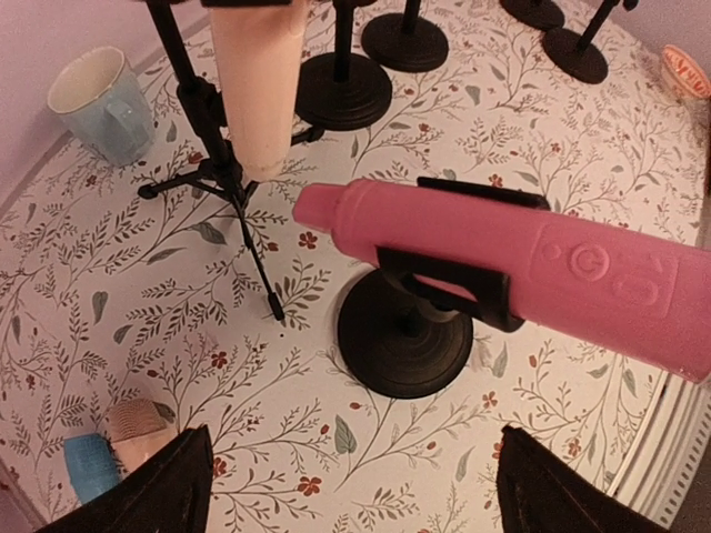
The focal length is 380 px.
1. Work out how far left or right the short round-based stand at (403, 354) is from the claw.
3.9 cm right.
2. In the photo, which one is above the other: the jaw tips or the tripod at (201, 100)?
The tripod at (201, 100).
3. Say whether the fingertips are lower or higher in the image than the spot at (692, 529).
Higher.
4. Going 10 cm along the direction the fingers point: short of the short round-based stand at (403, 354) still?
Yes.
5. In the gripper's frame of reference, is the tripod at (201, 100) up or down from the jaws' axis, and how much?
8.8 cm up.
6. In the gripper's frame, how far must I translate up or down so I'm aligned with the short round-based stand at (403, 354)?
10.2 cm down.
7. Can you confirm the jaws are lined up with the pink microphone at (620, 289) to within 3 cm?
No.
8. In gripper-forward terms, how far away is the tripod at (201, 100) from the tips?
14.7 cm.
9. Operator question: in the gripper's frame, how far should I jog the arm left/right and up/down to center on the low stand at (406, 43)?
6.3 cm right, 15.0 cm up.
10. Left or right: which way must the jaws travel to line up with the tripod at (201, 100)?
Left.
